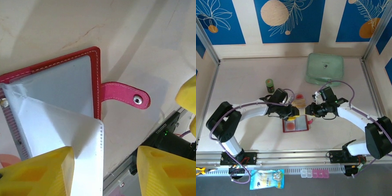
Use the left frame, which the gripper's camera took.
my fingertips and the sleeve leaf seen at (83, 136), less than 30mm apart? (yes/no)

yes

